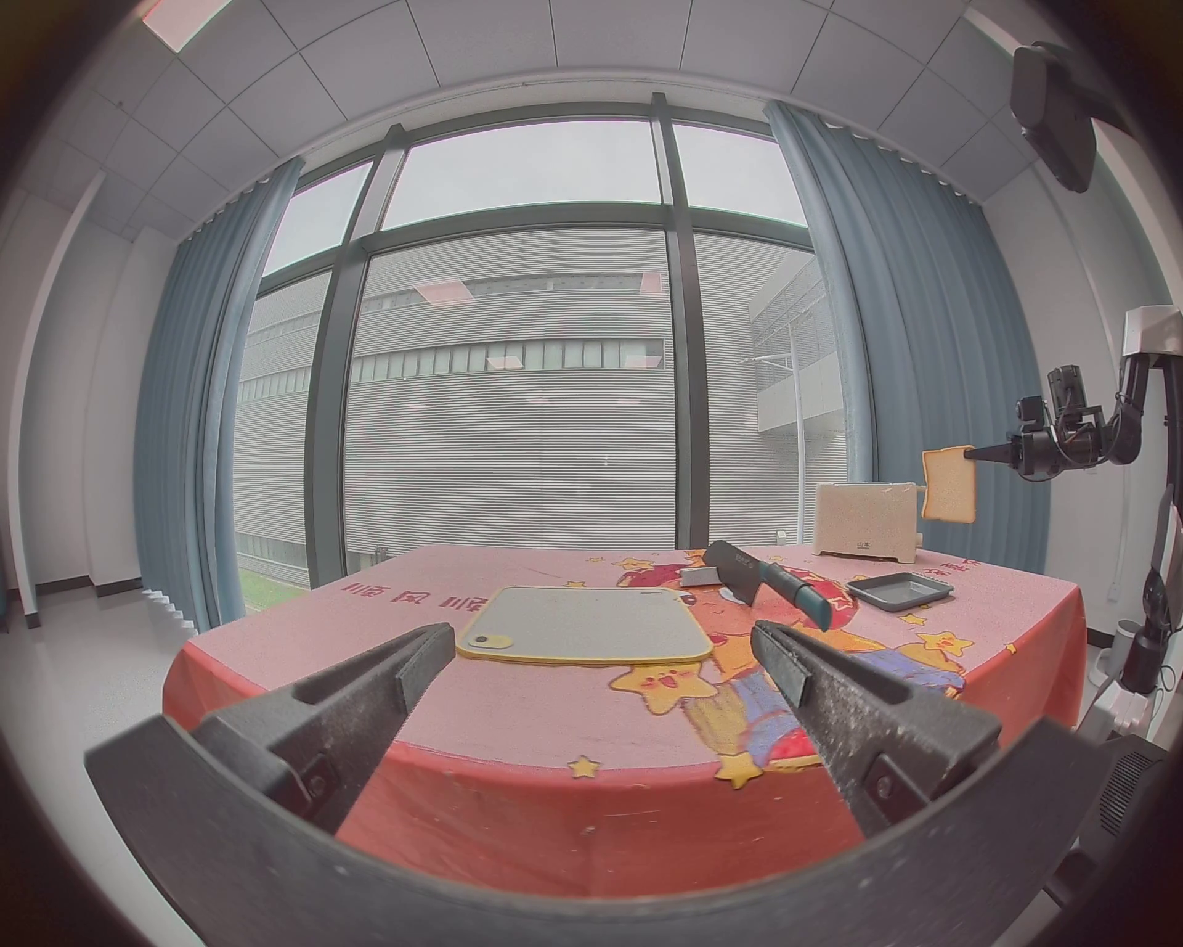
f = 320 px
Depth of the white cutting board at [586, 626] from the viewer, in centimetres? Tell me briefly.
33.8 centimetres from the camera.
